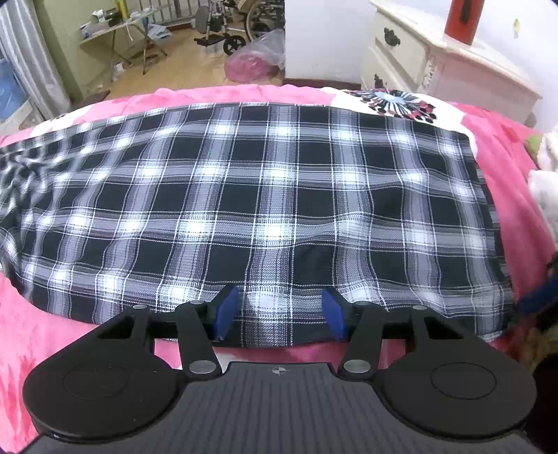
Query: Which one is more distant from the lens: the black-and-white plaid garment at <264, 206> or the white dresser at <429, 66>? Format: JSON
Result: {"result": "white dresser"}
Query: What's the camera's distance to the pink bedspread at <69, 334>? Report lengths in inches. Format: JSON
Result: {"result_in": 5.9}
Query: From where the camera stands, is the point at <231, 269> or the translucent plastic bag at <256, 58> closer? Format: JSON
Result: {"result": "point at <231, 269>"}
Query: From the camera, how far is the point at <272, 87>? Report lengths in inches. Format: JSON
Result: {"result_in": 12.1}
